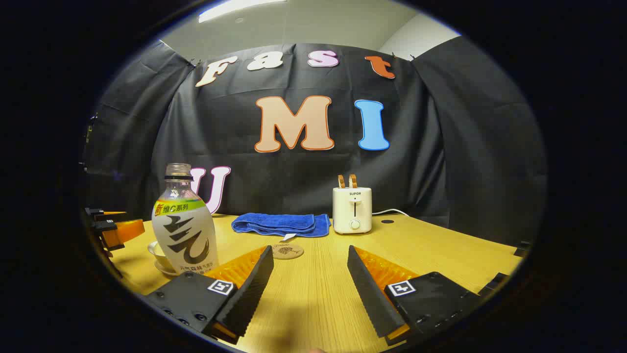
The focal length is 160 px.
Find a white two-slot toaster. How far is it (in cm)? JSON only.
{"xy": [351, 210], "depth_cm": 42.3}
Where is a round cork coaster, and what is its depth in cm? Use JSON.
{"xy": [287, 251], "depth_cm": 31.8}
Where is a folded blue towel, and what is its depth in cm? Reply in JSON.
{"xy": [279, 224], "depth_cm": 48.0}
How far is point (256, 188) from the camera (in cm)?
66.0
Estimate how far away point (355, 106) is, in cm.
65.4
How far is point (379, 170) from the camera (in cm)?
63.9
